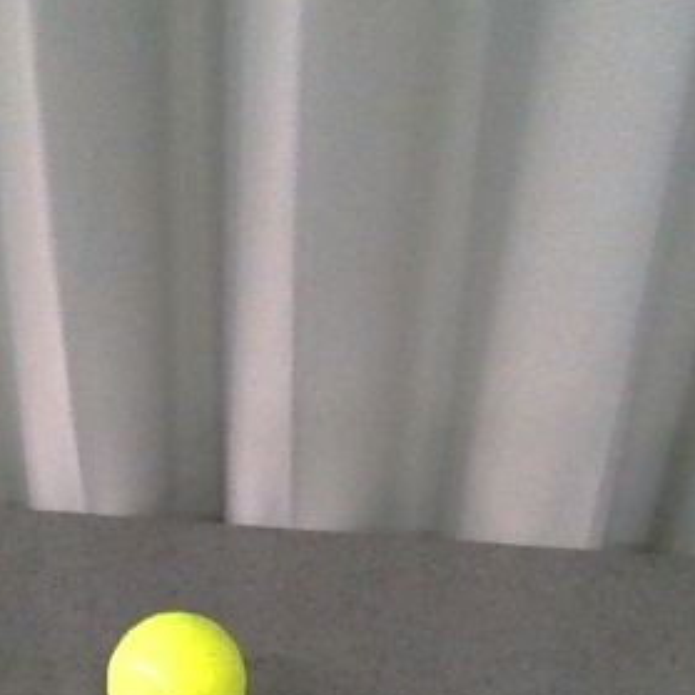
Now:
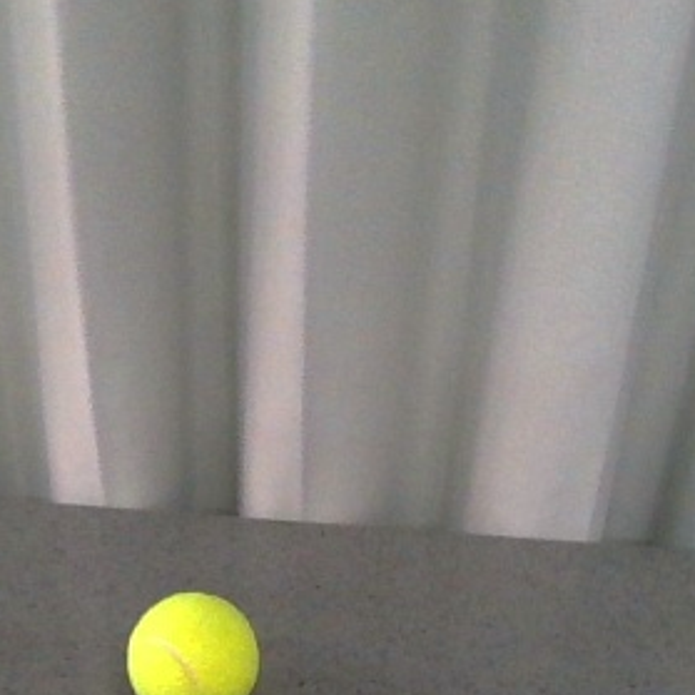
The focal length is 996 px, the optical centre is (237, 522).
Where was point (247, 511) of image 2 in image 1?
[234, 518]
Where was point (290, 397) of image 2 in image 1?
[278, 401]
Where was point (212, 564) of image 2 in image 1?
[198, 574]
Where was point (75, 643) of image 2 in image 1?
[54, 662]
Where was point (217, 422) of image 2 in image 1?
[202, 426]
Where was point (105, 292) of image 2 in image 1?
[84, 292]
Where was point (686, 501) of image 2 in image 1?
[687, 507]
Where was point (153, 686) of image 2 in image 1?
out of view
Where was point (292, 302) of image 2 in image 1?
[280, 302]
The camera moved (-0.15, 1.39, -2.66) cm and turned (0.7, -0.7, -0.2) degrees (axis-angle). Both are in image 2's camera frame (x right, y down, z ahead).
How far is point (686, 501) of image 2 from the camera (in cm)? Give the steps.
Same point in image 1: (687, 507)
Lens distortion: small
With the camera's turn undone = (687, 507) rotated by (-0.7, 0.7, 0.2) degrees = (702, 521)
Parallax in y = 521 - 501 = 20 px
Pixels from centre = 521 - 522 = -1 px
Depth = (focal length × move down - pixels from centre × move ahead) / parallax = (996 × 1.39 - (-1) × (-2.66)) / 20 = (1384.44 - 2.66) / 20 = 1381.78 / 20 = 69.1 cm
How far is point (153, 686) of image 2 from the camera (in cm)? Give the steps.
Same point in image 1: out of view, so can't triangulate
Estimated depth ≈ 50.0 cm
